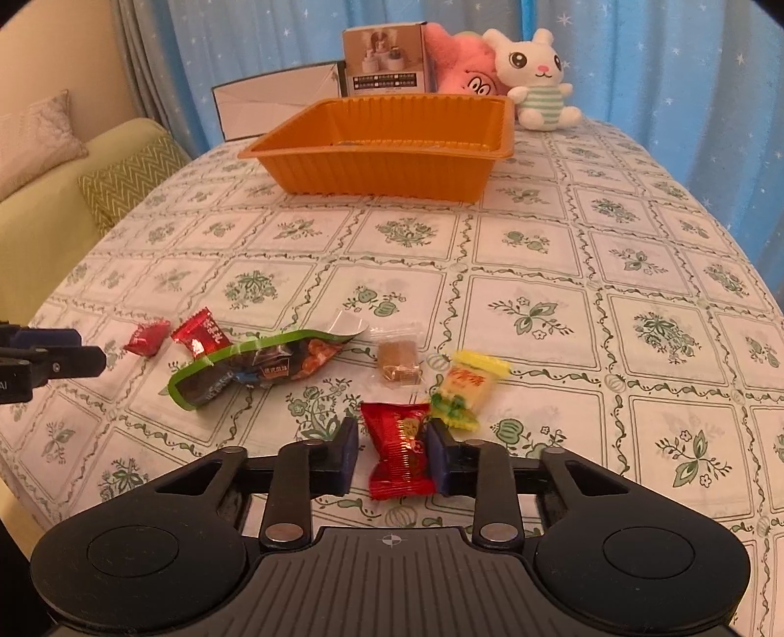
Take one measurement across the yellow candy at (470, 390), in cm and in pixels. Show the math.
Actual size ≈ 2.5 cm
Edge pixels: (444, 376), (486, 400)
Size in pixels = √((486 - 444)² + (400 - 376)²) = 48 px
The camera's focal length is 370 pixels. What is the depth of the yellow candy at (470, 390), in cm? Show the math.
Depth = focal length × actual size / size in pixels = 370 × 2.5 / 48 = 19.3 cm
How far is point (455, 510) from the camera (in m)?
0.145
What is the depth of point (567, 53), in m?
0.507
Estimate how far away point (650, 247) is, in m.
0.263
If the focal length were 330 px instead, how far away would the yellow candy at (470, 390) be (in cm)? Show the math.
Depth = focal length × actual size / size in pixels = 330 × 2.5 / 48 = 17.2 cm
